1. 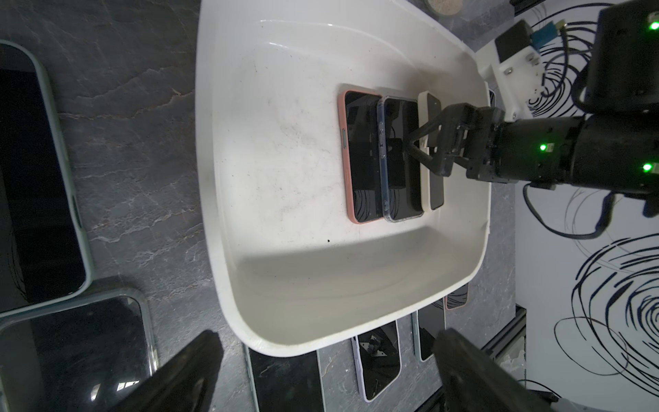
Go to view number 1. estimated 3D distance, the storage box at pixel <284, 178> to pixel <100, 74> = 15.1 cm
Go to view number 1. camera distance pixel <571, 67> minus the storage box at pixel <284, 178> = 27.8 cm
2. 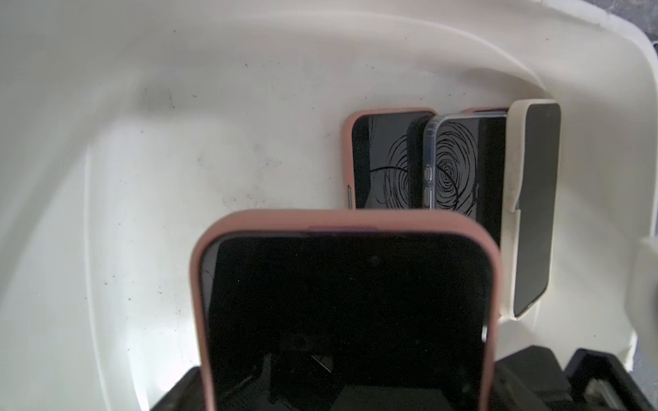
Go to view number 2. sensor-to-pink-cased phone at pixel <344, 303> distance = 8.0 cm
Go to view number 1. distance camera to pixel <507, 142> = 22.9 cm
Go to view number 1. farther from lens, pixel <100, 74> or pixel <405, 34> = pixel <405, 34>
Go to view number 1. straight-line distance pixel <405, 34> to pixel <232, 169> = 22.2 cm
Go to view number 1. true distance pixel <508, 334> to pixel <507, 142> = 55.6 cm
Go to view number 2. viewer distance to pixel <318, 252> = 7.7 cm
